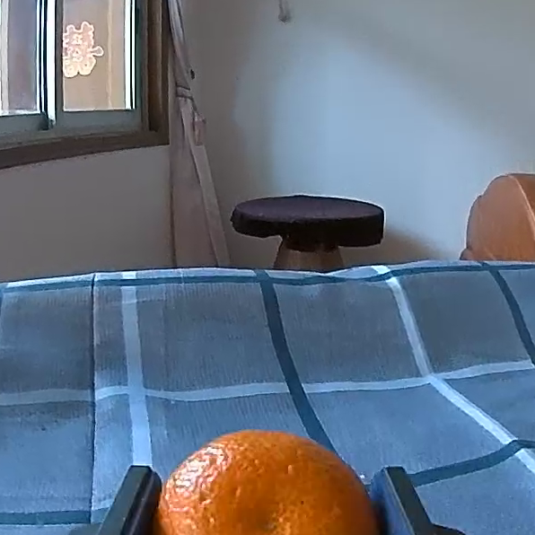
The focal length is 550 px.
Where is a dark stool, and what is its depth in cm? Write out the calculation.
Position in the image: (312, 226)
Opposite edges: (233, 227), (381, 237)
Apparent span = sqrt((381 - 233)^2 + (237 - 227)^2) = 148 px
True span: about 57.3 cm
Depth = focal length * true span / apparent span = 550 * 57.3 / 148 = 212.9 cm
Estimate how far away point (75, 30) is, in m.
1.787
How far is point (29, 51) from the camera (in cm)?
155.4
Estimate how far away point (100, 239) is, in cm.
195.7
